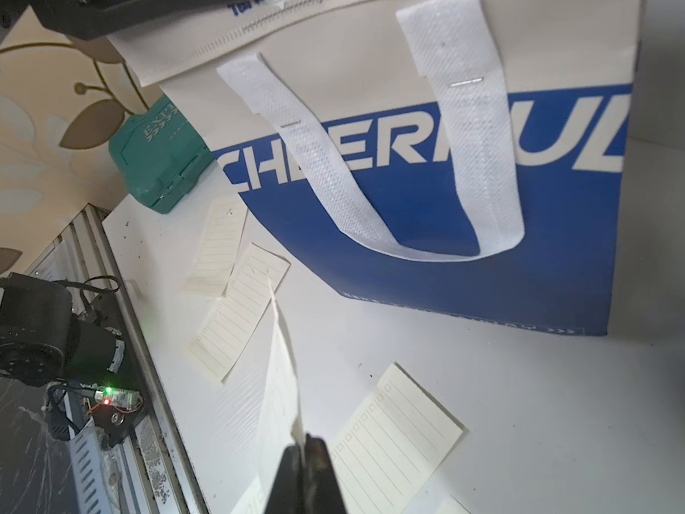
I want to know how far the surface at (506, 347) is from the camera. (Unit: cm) Approx. 31.3 cm
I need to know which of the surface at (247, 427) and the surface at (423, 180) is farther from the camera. The surface at (247, 427)
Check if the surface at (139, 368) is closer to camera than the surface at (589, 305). No
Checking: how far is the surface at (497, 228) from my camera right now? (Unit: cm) Approx. 20.6 cm
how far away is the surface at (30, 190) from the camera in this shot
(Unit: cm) Approx. 58.4 cm
